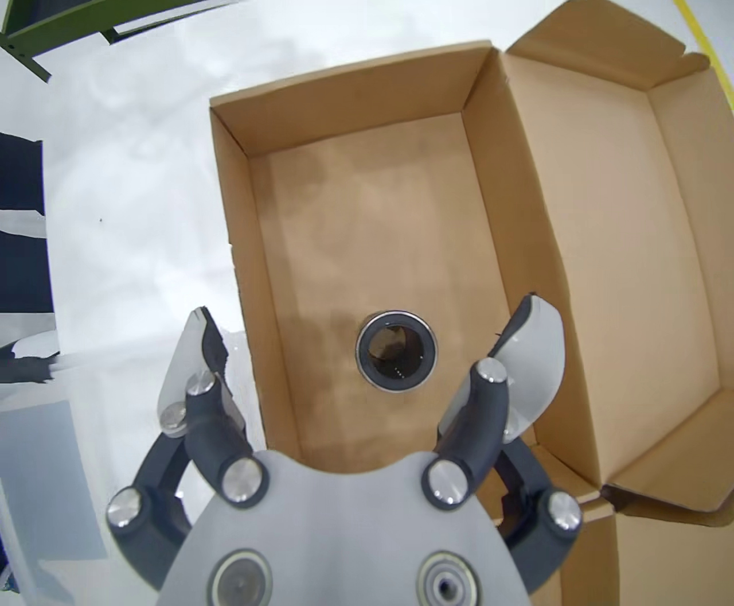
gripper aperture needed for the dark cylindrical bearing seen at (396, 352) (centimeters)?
about 5.0 cm

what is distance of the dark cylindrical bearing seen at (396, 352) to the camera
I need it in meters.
about 0.233 m

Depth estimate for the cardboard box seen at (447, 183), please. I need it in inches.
about 9.5 in

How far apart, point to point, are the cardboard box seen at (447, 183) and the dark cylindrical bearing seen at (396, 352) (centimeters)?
about 15.6 cm

